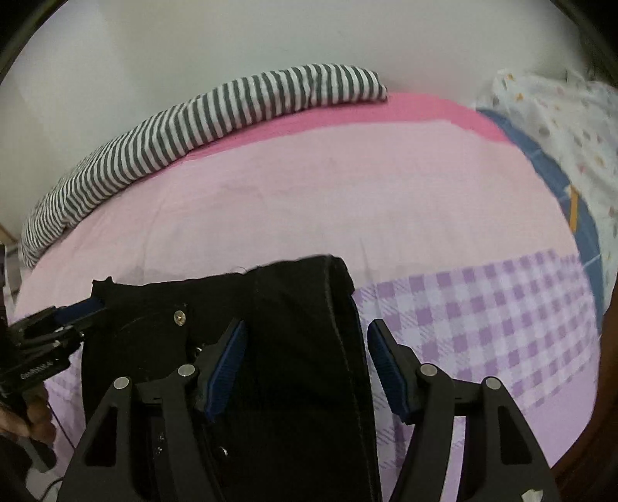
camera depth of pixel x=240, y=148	31 centimetres
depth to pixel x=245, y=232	22 centimetres
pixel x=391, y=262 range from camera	18 centimetres
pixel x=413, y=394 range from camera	6 centimetres
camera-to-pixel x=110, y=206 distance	32 centimetres
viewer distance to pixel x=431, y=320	15 centimetres
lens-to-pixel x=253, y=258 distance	20 centimetres
